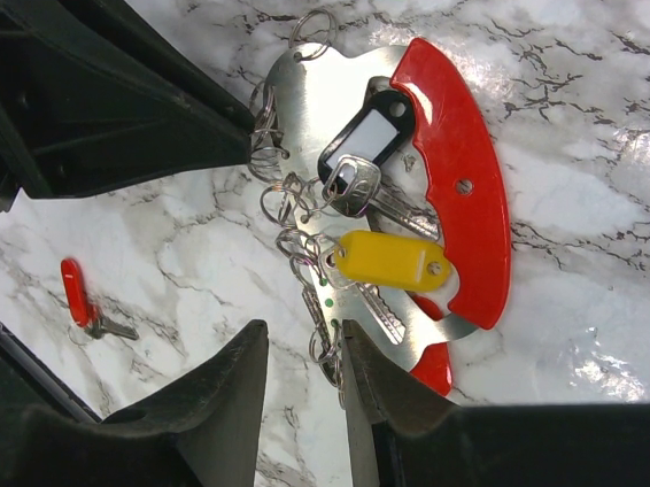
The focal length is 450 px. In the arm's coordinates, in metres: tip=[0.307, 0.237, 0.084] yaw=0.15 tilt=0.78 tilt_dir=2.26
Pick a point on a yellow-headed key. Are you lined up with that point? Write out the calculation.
Yellow-headed key: at (378, 259)
Going straight down, the gripper lands at: (372, 284)
Error right in the image ≈ 0.006 m
Error up in the image ≈ 0.013 m
Image right, in the arm's axes = (cos(yaw), sin(yaw)) = (cos(0.15), sin(0.15)) = (0.989, 0.149)
Image up, in the arm's axes = (-sin(yaw), cos(yaw)) = (-0.149, 0.989)
Move = error right × image right + error up × image up = 0.006 × (0.989, 0.149) + 0.013 × (-0.149, 0.989) = (0.004, 0.014) m
New position = tip + move = (0.307, 0.237) + (0.004, 0.014) = (0.311, 0.251) m
Length of the move = √(0.004² + 0.014²) = 0.015 m
Lined up (within 0.02 m)? 0.015 < 0.02, so yes
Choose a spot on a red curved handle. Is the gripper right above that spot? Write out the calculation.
Red curved handle: at (451, 140)
Going straight down, the gripper lands at: (372, 284)
Error right in the image ≈ 0.034 m
Error up in the image ≈ 0.062 m
Image right, in the arm's axes = (cos(yaw), sin(yaw)) = (cos(0.15), sin(0.15)) = (0.989, 0.149)
Image up, in the arm's axes = (-sin(yaw), cos(yaw)) = (-0.149, 0.989)
Move = error right × image right + error up × image up = 0.034 × (0.989, 0.149) + 0.062 × (-0.149, 0.989) = (0.024, 0.066) m
New position = tip + move = (0.307, 0.237) + (0.024, 0.066) = (0.331, 0.303) m
Length of the move = √(0.024² + 0.066²) = 0.070 m
Lined up (within 0.02 m)? 0.070 ≥ 0.02, so no
